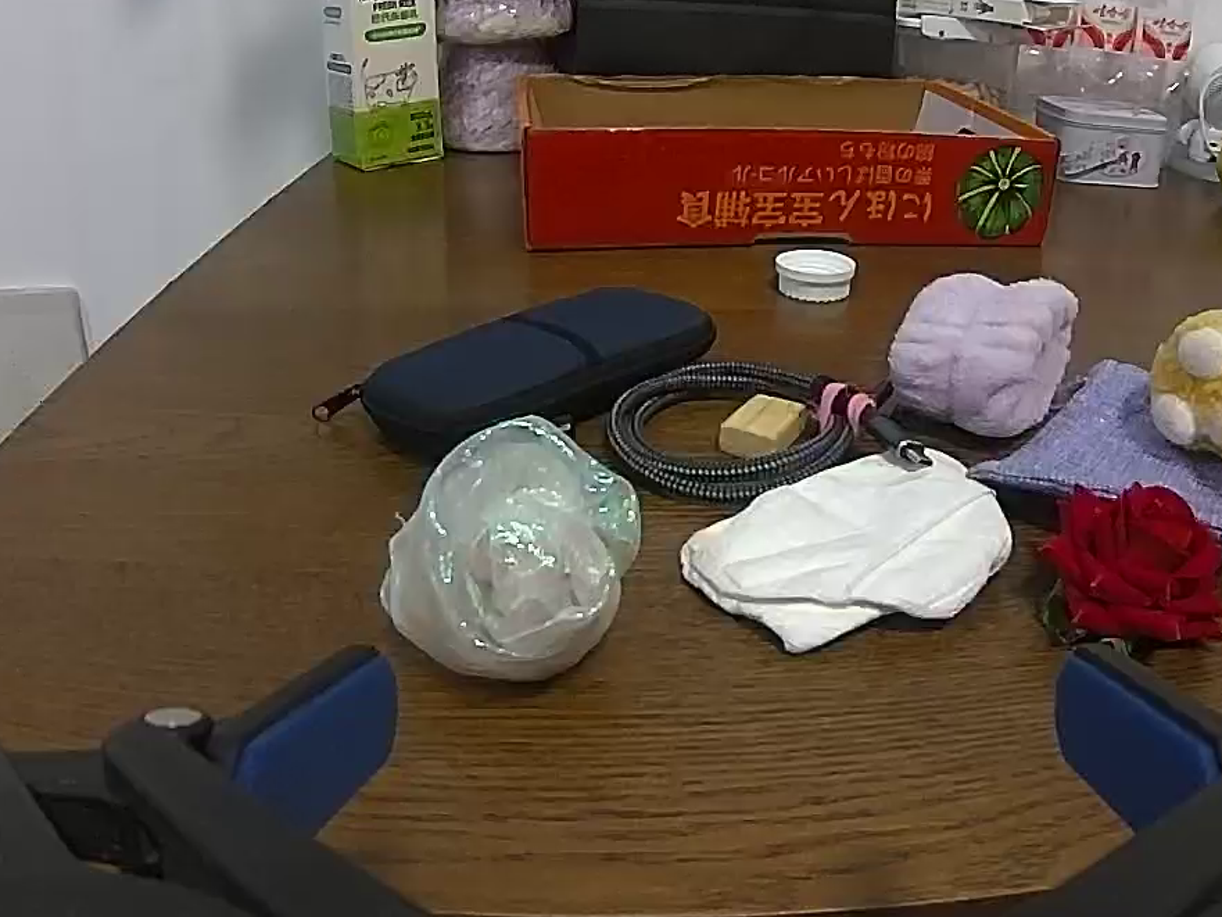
If I want to set a napkin beside the red rose at (x=1135, y=566) on the side away from the white face mask, which side of the red rose at (x=1135, y=566) is that in the image, left or right?
right
If the white face mask were nudged toward the picture's centre line, which way would it travel, left or right?
left
